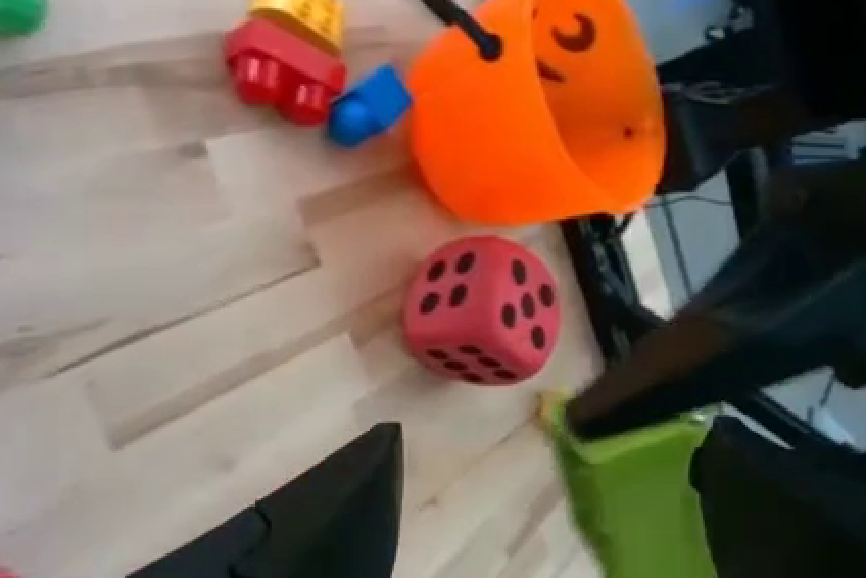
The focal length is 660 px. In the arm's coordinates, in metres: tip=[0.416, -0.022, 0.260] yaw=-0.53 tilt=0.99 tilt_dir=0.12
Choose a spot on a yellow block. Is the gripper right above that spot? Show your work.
Yellow block: at (295, 5)
Going straight down, the gripper lands at: (24, 452)
Error right in the picture ≈ 0.107 m
Error up in the picture ≈ 0.265 m
Picture right, in the arm's axes = (cos(yaw), sin(yaw)) = (cos(-0.53), sin(-0.53)) = (0.863, -0.506)
Picture up, in the arm's axes = (-sin(yaw), cos(yaw)) = (0.506, 0.863)
Move = error right · picture right + error up · picture up = 0.107 · (0.863, -0.506) + 0.265 · (0.506, 0.863) = (0.226, 0.175) m
New position = tip + move = (0.416, -0.022) + (0.226, 0.175) = (0.642, 0.153) m
Distance to move = √(0.226² + 0.175²) = 0.286 m
Lined up (within 0.02 m)? 0.286 ≥ 0.02, so no
